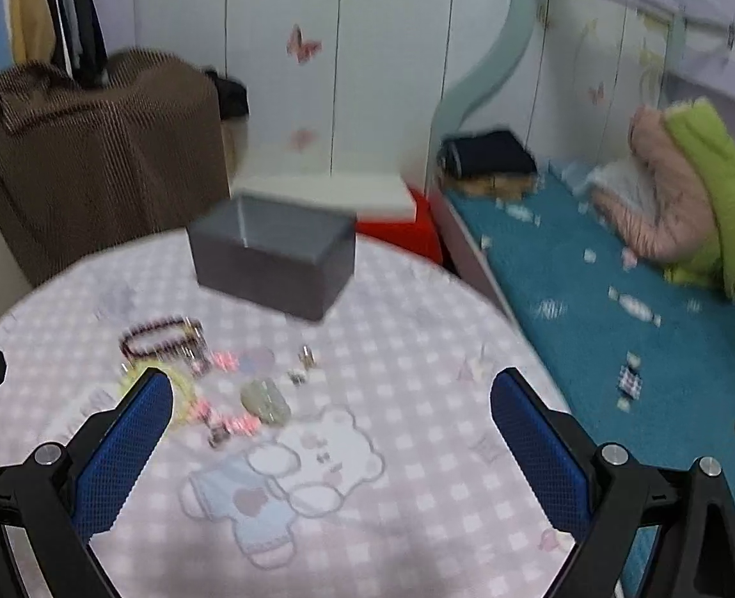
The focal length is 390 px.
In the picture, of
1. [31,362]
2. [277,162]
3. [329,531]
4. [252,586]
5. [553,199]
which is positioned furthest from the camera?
[277,162]

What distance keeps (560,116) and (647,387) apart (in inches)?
46.82

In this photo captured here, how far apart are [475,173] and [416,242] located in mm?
305

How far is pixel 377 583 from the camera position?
184 millimetres

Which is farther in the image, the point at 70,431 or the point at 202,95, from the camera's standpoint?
the point at 202,95

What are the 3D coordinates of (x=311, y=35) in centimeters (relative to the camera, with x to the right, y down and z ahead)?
(-17.8, -89.9, 112.8)

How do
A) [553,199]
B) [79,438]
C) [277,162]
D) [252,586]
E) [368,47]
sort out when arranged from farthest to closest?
[277,162], [553,199], [368,47], [252,586], [79,438]

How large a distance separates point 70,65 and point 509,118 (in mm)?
1590

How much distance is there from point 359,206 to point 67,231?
2.835 feet

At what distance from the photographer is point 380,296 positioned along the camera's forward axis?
1.281ft

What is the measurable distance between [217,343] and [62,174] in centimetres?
64.3

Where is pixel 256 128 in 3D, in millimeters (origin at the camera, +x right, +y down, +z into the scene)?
(-405, -626, 1319)

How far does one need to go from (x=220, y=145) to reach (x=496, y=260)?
0.828 meters

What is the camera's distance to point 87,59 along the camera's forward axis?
0.853m

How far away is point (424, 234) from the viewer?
127.6 centimetres

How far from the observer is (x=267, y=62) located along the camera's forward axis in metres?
1.170

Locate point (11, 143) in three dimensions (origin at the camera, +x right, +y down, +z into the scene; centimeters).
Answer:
(-77.2, -32.2, 54.5)

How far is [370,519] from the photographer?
0.217m

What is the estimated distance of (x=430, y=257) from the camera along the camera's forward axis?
132.7 centimetres

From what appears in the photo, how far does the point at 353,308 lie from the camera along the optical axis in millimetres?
374

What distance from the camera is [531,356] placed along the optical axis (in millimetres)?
333

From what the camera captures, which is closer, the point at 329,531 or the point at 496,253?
the point at 329,531

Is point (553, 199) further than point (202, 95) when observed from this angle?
Yes
